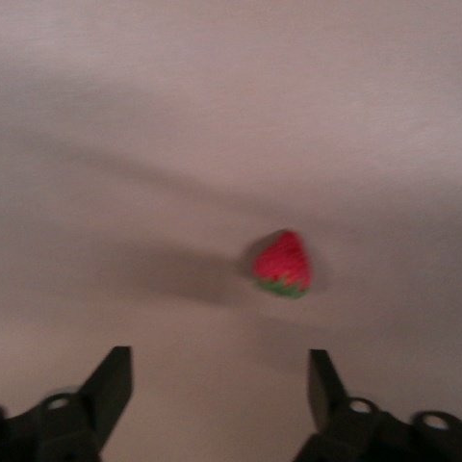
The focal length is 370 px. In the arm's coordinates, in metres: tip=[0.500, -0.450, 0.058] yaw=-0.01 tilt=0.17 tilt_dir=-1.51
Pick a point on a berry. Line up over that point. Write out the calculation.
Berry: at (283, 264)
Going straight down, the gripper lands at: (225, 311)
Offset right in the image ≈ 0.033 m
Offset up in the image ≈ 0.036 m
Image right, in the arm's axes = (cos(yaw), sin(yaw)) = (cos(-0.01), sin(-0.01)) = (1.000, -0.010)
Image up, in the arm's axes = (-sin(yaw), cos(yaw)) = (0.010, 1.000)
Move = offset right · image right + offset up · image up = 0.033 · (1.000, -0.010) + 0.036 · (0.010, 1.000) = (0.033, 0.036) m
Target = tip + move = (0.500, -0.450) + (0.033, 0.036) = (0.533, -0.414) m
Distance to move = √(0.033² + 0.036²) = 0.049 m
Lined up before moving (within 0.02 m)? 0.049 ≥ 0.02, so no
